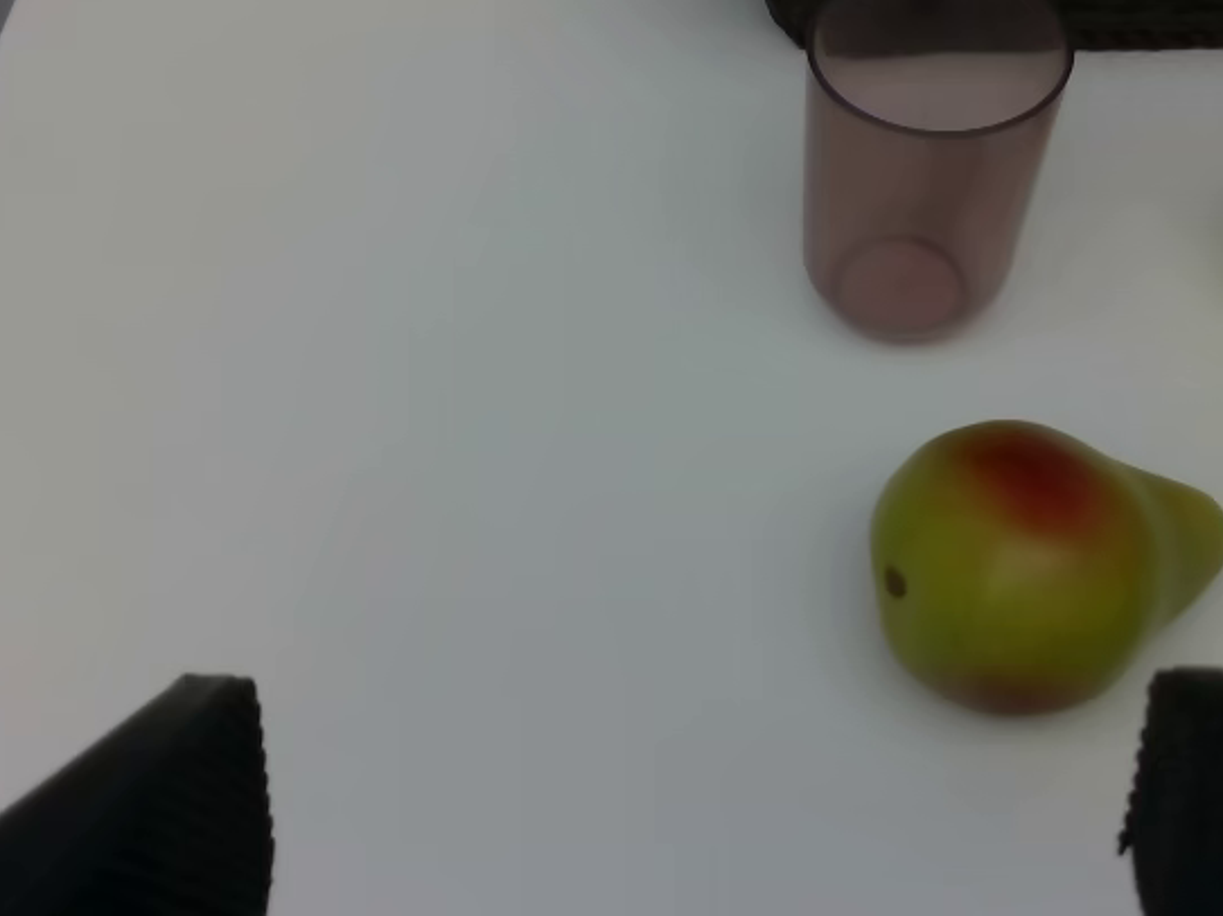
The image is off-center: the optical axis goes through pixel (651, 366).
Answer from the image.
1. Report the vector from the camera to the pear as three numbers in millimeters, with axes x right, y down, z forward.
(76, 38, 276)
